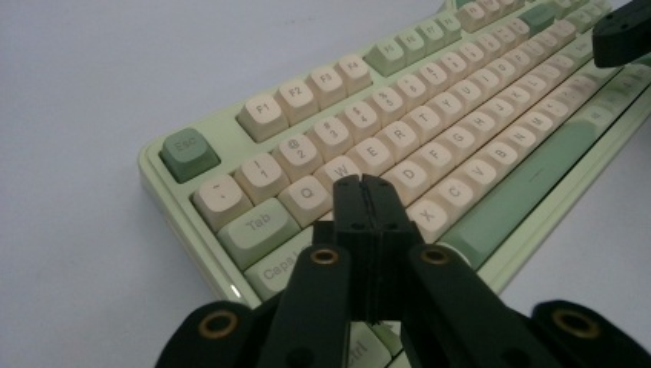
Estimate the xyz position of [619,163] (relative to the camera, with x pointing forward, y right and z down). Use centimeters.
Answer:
(20.6, 18.3, -1.3)

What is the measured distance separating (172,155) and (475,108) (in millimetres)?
158

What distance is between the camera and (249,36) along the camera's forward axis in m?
0.251

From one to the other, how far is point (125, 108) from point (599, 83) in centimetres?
29.2

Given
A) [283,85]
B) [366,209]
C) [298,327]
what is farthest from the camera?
[283,85]

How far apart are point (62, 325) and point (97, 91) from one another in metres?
0.141

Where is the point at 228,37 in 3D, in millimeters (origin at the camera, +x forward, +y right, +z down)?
(248, -73, -110)

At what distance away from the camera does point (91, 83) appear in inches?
8.20

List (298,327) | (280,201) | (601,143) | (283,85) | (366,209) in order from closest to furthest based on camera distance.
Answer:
1. (298,327)
2. (366,209)
3. (280,201)
4. (283,85)
5. (601,143)

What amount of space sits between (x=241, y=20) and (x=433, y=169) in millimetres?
202

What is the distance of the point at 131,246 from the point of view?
0.492ft

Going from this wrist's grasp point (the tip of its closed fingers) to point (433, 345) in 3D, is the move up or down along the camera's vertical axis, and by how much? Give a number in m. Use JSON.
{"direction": "down", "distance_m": 0.023}

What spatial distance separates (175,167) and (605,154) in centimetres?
21.7

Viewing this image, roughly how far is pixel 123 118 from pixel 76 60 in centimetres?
7.0

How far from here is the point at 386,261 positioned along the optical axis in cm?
7.5

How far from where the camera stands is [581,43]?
229 mm

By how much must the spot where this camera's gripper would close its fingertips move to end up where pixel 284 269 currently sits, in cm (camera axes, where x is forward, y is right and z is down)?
(0.5, -2.4, 2.3)

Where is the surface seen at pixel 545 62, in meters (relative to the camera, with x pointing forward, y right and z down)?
(0.214, 0.142, -0.079)

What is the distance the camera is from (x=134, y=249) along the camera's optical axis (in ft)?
0.490

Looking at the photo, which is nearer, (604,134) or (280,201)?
(280,201)

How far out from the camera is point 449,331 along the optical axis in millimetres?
52

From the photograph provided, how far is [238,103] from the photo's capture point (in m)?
0.167

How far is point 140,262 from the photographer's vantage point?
14.6cm

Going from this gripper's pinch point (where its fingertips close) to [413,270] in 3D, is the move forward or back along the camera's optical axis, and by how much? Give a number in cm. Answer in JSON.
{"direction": "back", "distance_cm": 4.8}

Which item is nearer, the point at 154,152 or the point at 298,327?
the point at 298,327

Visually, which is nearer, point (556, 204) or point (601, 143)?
point (556, 204)

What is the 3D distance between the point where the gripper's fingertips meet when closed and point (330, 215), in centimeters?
2.4
